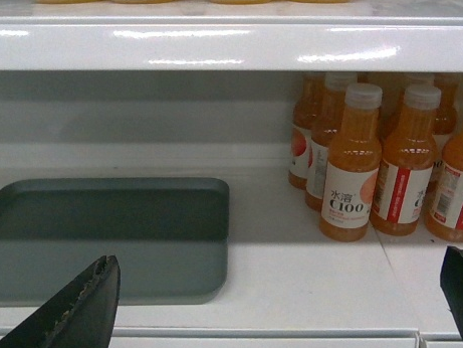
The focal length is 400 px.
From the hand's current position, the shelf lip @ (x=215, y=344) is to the left.
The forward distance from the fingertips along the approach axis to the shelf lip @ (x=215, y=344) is 17.7 centimeters.
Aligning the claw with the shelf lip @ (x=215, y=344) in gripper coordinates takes 3.8 centimeters left and 26.5 centimeters down.
